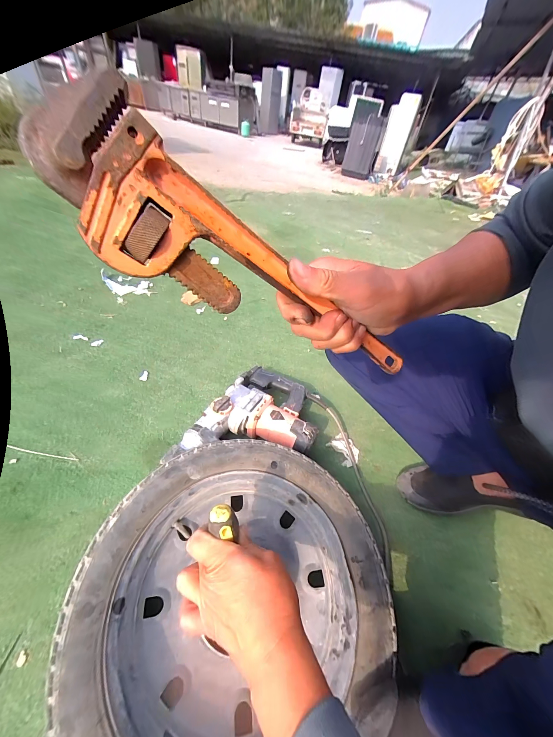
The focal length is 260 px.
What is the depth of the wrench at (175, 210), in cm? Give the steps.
Opposite edges: (89, 72), (313, 315)
Real size parallel to the image plane ~ 28.2 cm
Size in pixels = sqrt((313 - 89)**2 + (315 - 72)**2) = 330 px
Distance from the camera = focal length * real size / size in pixels = 260 * 28.2 / 330 = 22.2 cm
